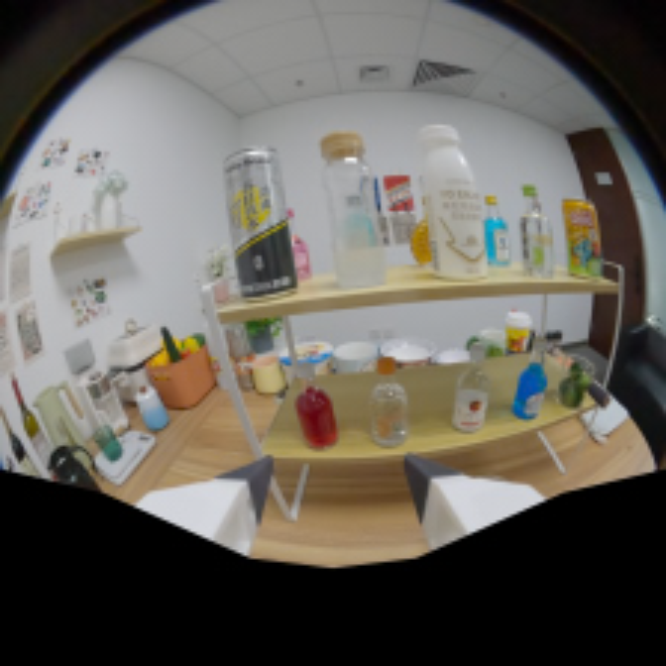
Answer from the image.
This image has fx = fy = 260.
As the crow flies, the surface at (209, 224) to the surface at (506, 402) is 169 centimeters.
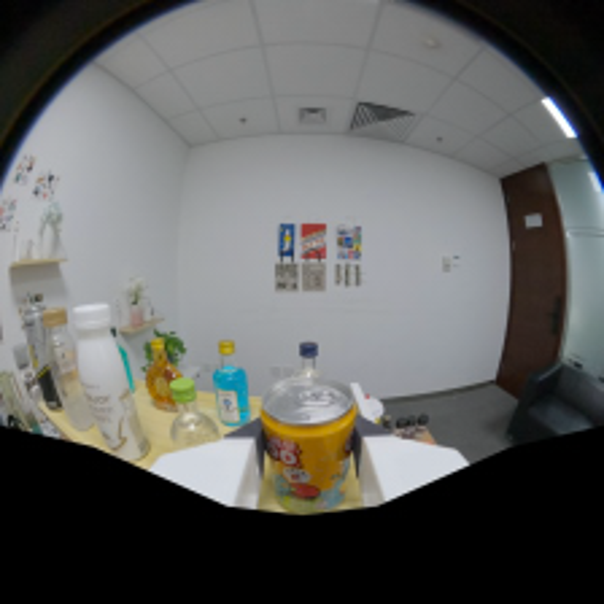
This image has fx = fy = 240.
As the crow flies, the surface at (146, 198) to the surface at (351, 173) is 169 centimeters.
